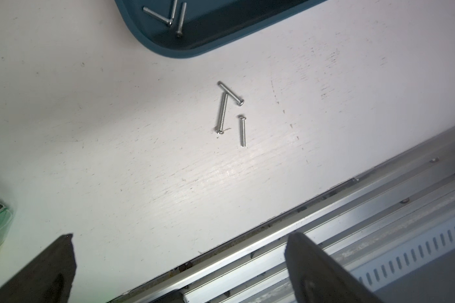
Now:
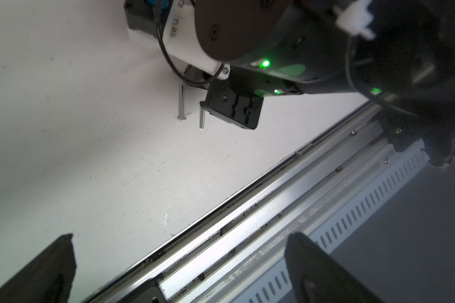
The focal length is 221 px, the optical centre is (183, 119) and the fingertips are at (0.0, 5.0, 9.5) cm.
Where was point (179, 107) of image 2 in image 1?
[218, 118]
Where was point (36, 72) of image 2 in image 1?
[68, 79]
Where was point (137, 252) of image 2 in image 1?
[165, 264]
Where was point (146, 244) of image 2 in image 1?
[173, 257]
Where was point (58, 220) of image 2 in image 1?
[90, 227]
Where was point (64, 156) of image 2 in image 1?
[96, 167]
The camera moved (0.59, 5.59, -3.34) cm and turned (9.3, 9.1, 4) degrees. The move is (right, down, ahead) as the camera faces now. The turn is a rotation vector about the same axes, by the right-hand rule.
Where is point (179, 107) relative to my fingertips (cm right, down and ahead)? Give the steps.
Same point in image 1: (218, 118)
Lens distortion: small
Corrected for the turn = (218, 118) rotated by (-9.3, -9.1, -4) degrees = (184, 153)
Shift in y = 153 - 107 = 46 px
Pixels from centre = 153 - 119 = 34 px
Depth = (focal length * move down - pixels from centre * move ahead) / shift = (221 * 5.59 - 34 * (-3.34)) / 46 = (1235.39 - (-113.56)) / 46 = 1348.95 / 46 = 29.3 cm
Right of the camera = (x - centre x) * depth / focal length = (179 - 183) * 29.3 / 221 = -0.5 cm
Down from the camera = (y - centre y) * depth / focal length = (107 - 119) * 29.3 / 221 = -1.6 cm
Offset = (right, down, depth) - fingertips = (-0.5, -1.6, 29.3) - (0.0, 5.0, 9.5) = (-0.5, -6.6, 19.8) cm
Would the fingertips close on that exact spot? no
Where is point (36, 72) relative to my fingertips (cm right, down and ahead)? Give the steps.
Same point in image 1: (68, 79)
Lens distortion: small
Corrected for the turn = (68, 79) rotated by (-9.3, -9.1, -4) degrees = (19, 123)
Shift in y = 123 - 72 = 51 px
Pixels from centre = 123 - 119 = 4 px
Depth = (focal length * move down - pixels from centre * move ahead) / shift = (221 * 5.59 - 4 * (-3.34)) / 51 = (1235.39 - (-13.36)) / 51 = 1248.75 / 51 = 24.5 cm
Right of the camera ~ -16.3 cm
Down from the camera ~ -4.9 cm
Offset = (right, down, depth) - fingertips = (-16.3, -4.9, 24.5) - (0.0, 5.0, 9.5) = (-16.3, -9.9, 15.0) cm
Would the fingertips close on that exact spot? no
